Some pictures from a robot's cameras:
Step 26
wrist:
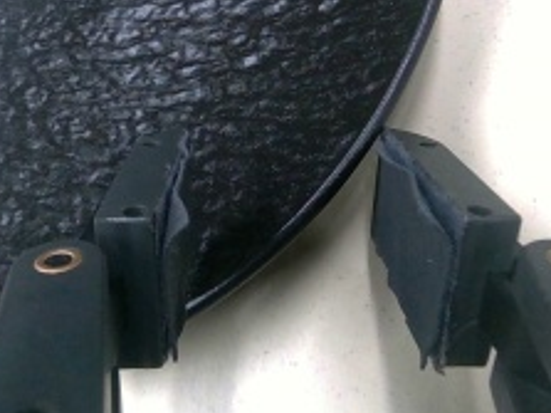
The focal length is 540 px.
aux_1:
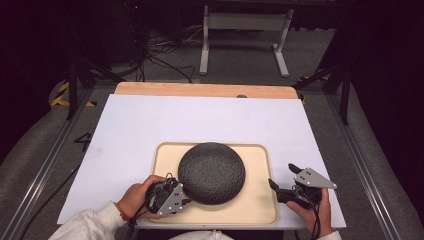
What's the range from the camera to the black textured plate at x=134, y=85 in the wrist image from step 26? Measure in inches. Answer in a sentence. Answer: As far as I can tell, the black textured plate at x=134, y=85 in the wrist image from step 26 is 5.9 in from the camera.
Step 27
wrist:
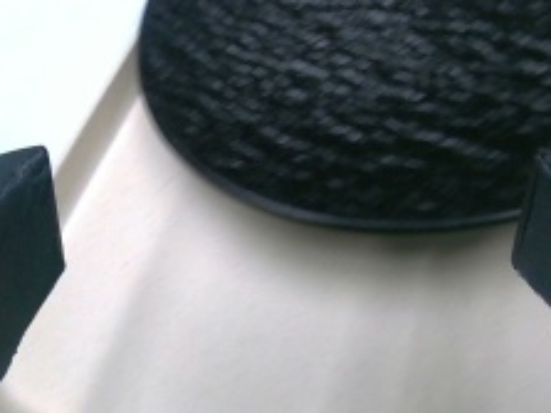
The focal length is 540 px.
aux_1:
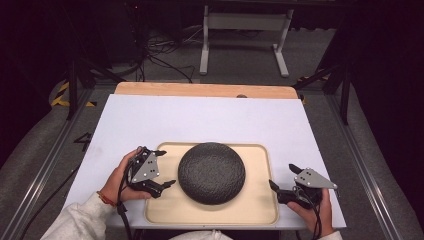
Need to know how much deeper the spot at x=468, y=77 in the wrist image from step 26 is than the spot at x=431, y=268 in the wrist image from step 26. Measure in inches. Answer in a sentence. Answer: Along the optical axis, the spot at x=468, y=77 in the wrist image from step 26 is offset behind the spot at x=431, y=268 in the wrist image from step 26 by 1.6 in.
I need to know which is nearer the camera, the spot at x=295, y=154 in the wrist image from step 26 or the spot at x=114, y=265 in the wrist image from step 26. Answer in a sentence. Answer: Of the spot at x=295, y=154 in the wrist image from step 26 and the spot at x=114, y=265 in the wrist image from step 26, nearest the camera position is the spot at x=114, y=265 in the wrist image from step 26.
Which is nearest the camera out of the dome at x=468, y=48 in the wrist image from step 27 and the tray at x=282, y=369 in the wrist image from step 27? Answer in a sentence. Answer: Of the dome at x=468, y=48 in the wrist image from step 27 and the tray at x=282, y=369 in the wrist image from step 27, nearest the camera position is the tray.
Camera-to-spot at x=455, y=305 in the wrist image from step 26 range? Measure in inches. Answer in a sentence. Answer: The picture puts the spot at x=455, y=305 in the wrist image from step 26 at a depth of 3.1 in.
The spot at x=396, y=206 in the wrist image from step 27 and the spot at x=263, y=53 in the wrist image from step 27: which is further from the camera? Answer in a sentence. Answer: Of the spot at x=396, y=206 in the wrist image from step 27 and the spot at x=263, y=53 in the wrist image from step 27, the one sitting further away is the spot at x=263, y=53 in the wrist image from step 27.
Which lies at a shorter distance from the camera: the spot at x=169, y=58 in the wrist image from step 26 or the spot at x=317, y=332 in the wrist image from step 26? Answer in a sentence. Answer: Of the spot at x=169, y=58 in the wrist image from step 26 and the spot at x=317, y=332 in the wrist image from step 26, the one in front from the camera's view is the spot at x=317, y=332 in the wrist image from step 26.
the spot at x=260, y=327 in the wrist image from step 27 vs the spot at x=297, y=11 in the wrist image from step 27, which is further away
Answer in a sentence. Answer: Measured from the camera, the farther of the spot at x=260, y=327 in the wrist image from step 27 and the spot at x=297, y=11 in the wrist image from step 27 is the spot at x=297, y=11 in the wrist image from step 27.
